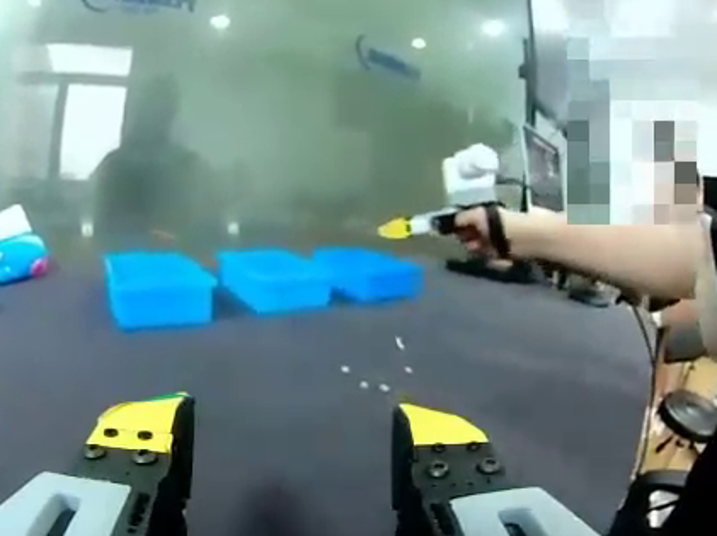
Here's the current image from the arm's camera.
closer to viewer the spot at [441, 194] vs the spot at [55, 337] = spot at [55, 337]
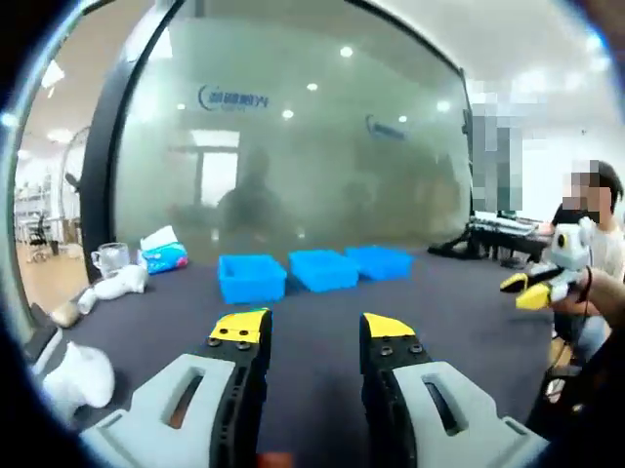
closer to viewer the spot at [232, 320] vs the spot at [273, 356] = spot at [232, 320]
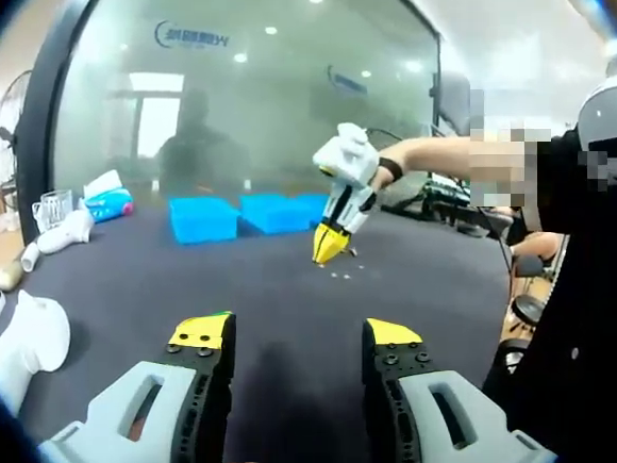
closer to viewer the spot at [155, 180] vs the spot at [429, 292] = spot at [429, 292]
